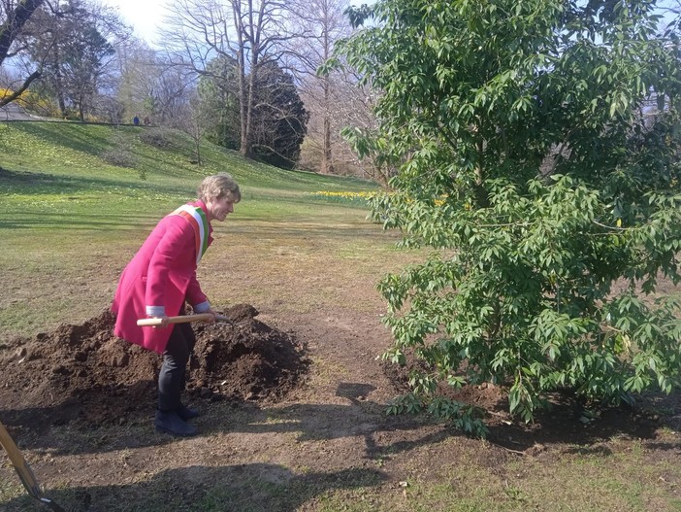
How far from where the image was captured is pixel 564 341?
334cm

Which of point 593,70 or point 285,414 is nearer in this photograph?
point 593,70

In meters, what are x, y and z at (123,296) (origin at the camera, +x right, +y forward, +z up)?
(-1.29, 3.61, -0.24)

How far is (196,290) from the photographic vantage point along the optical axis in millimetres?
3975

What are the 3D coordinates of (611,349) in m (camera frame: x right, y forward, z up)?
(1.58, 3.54, -0.54)

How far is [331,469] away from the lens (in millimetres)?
3480

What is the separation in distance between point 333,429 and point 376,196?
5.13ft

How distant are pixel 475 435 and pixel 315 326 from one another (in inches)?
98.1

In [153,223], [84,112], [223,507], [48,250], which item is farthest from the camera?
[84,112]

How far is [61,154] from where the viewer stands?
28875mm

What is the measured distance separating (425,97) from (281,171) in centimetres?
3630

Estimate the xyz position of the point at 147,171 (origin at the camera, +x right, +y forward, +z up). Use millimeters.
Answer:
(-9484, 29875, 4157)

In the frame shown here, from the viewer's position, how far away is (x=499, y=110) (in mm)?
3590

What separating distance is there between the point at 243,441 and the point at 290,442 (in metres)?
0.29

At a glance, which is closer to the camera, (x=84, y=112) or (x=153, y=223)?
(x=153, y=223)

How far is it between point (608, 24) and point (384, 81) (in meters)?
1.37

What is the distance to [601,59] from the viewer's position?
11.3ft

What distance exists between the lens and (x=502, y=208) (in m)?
3.48

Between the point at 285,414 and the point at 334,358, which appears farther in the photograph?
the point at 334,358

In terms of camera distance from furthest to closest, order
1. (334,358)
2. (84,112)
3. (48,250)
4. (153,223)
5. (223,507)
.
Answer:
(84,112) → (153,223) → (48,250) → (334,358) → (223,507)

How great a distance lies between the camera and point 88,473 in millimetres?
3373

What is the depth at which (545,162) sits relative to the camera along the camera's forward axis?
4.15 metres

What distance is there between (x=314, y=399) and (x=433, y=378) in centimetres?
87
